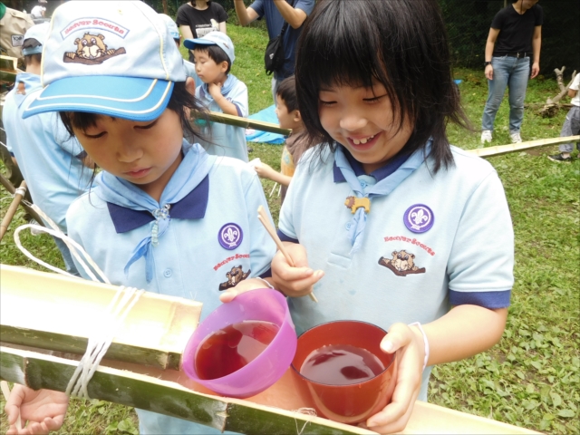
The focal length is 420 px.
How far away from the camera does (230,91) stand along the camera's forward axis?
3549 millimetres

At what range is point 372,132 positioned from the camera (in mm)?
1039

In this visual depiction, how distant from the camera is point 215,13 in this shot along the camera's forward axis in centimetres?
557

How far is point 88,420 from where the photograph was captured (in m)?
2.39

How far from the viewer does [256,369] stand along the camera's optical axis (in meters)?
0.69

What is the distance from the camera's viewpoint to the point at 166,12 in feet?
55.8

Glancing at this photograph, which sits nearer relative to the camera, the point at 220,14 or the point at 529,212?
the point at 529,212

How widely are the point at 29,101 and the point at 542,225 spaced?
14.4 ft

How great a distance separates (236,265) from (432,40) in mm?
823

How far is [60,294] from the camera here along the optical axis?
36.2 inches

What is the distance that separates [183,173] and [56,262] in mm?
2966

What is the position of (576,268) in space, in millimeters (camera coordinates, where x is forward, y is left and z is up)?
(3482, -2360, -421)

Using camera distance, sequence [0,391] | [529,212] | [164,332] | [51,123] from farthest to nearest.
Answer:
[529,212]
[0,391]
[51,123]
[164,332]

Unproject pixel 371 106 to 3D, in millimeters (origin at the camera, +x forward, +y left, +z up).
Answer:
(1010, -193, 265)

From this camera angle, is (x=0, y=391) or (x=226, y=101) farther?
(x=226, y=101)

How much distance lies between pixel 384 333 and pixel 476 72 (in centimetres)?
1290

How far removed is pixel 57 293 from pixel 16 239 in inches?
6.7

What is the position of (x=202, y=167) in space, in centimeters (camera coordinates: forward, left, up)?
(133, 27, 16)

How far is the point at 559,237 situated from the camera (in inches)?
155

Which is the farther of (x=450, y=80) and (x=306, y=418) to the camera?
(x=450, y=80)

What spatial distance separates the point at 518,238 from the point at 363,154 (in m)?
3.45

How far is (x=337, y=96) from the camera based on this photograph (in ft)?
3.39

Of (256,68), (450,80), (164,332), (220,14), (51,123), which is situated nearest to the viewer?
(164,332)
